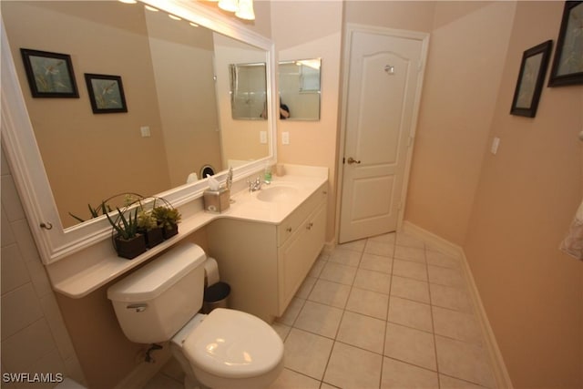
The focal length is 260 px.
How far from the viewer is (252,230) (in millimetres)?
1485

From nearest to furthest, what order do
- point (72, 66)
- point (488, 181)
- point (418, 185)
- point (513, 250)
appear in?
point (72, 66), point (513, 250), point (488, 181), point (418, 185)

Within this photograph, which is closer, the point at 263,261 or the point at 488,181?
the point at 263,261

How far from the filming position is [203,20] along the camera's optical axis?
1421 mm

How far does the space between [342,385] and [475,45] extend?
104 inches

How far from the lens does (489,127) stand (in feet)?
6.78

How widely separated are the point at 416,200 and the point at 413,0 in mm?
1870

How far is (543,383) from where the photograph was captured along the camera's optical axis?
1.06 meters

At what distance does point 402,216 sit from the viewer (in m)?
2.92

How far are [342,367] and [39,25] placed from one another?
201 cm

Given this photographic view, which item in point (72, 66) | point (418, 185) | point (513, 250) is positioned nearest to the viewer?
point (72, 66)

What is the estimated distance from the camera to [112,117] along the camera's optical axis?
3.69 ft

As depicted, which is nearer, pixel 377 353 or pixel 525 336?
pixel 525 336

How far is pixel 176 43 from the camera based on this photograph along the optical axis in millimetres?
1363

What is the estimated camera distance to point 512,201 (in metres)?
1.56

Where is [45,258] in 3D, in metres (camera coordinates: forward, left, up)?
(0.87, 0.84, -0.22)

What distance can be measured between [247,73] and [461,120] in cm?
188

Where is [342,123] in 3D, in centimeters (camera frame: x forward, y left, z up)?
(231, -46, 64)

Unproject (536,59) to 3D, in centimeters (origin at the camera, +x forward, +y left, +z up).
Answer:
(144, -138, 76)

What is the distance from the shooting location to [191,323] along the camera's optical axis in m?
1.24

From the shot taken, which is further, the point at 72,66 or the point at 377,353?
the point at 377,353

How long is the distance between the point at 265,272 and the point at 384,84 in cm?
193

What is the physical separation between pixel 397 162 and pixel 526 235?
1422 millimetres
